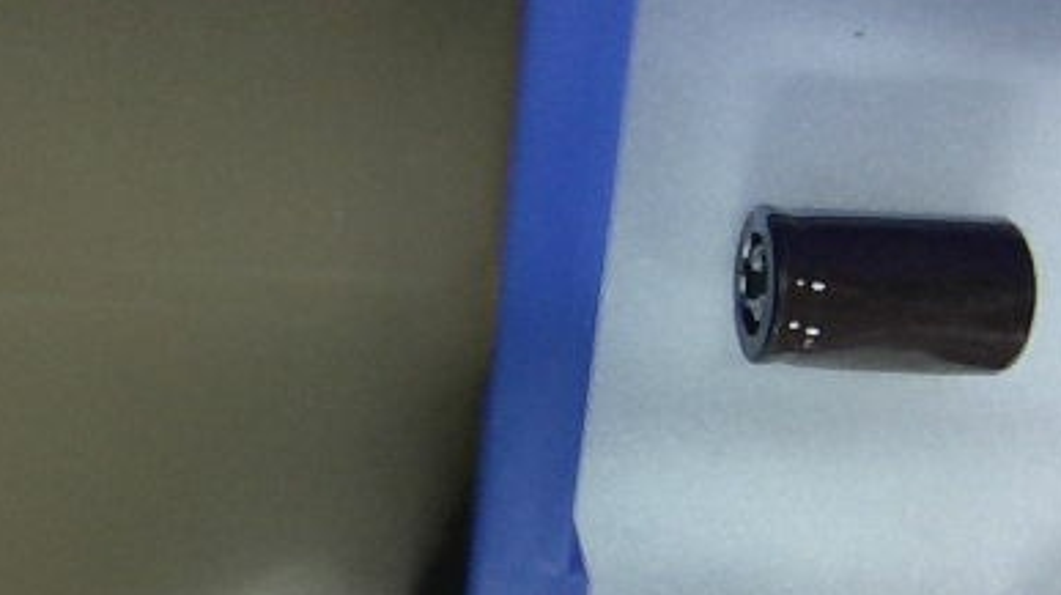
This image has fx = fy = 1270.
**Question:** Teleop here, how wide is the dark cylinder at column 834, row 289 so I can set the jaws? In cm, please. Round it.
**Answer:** about 3 centimetres

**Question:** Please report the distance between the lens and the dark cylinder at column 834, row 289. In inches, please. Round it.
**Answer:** about 9 inches

